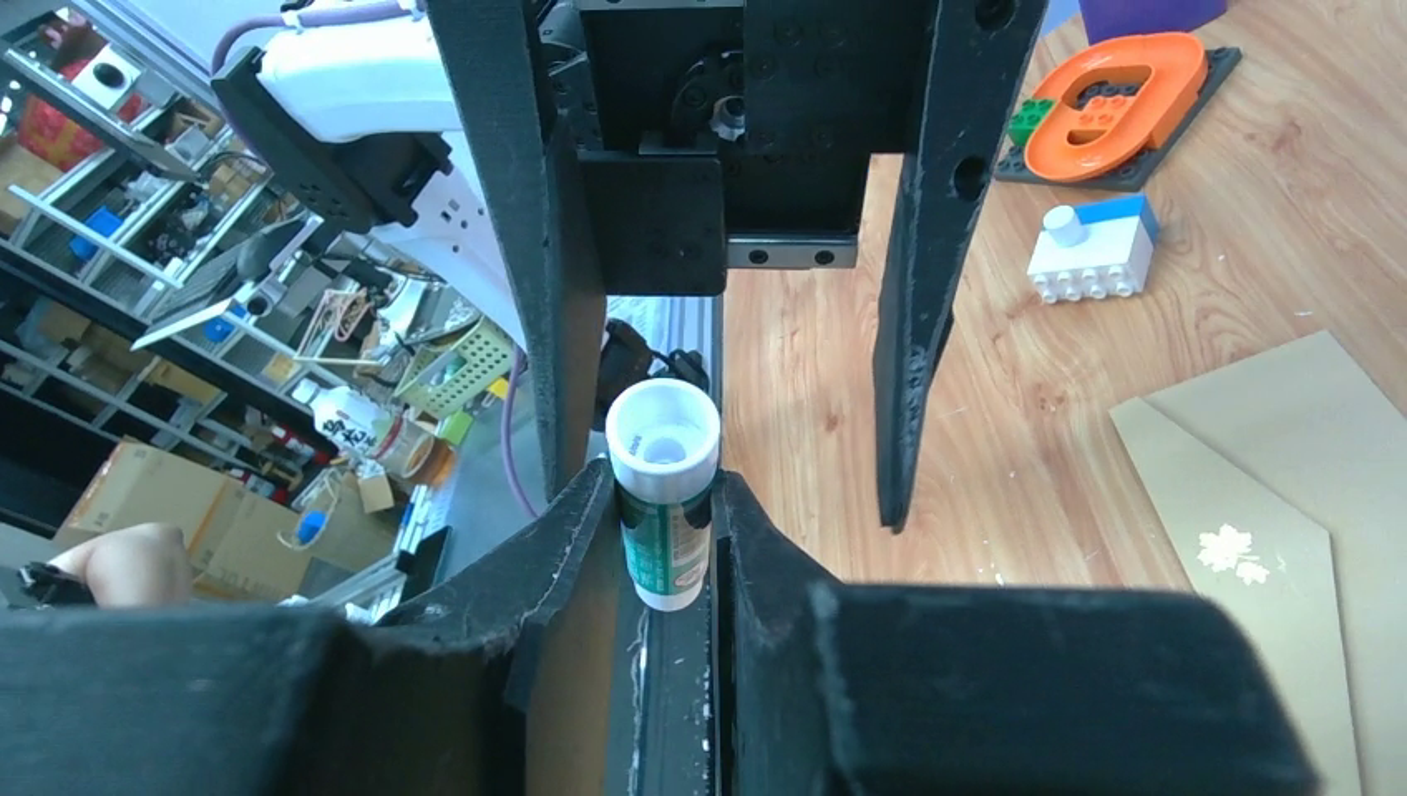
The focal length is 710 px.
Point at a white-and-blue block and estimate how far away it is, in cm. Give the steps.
Pixel: (1092, 257)
Edge pixels: (1088, 206), (1098, 299)
Span in the image = sqrt((1098 - 1088)**2 + (299 - 206)**2) = 94 px
Real span ~ 6.6 cm
Depth = focal length * real span / span in the image = 710 * 6.6 / 94 = 49.9 cm
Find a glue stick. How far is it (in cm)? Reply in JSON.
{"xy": [661, 418], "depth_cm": 12.5}
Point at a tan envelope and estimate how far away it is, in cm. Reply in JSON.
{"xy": [1268, 443], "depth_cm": 36.0}
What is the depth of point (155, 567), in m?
1.054
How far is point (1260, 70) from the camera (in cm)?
49.3
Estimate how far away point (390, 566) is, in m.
0.935
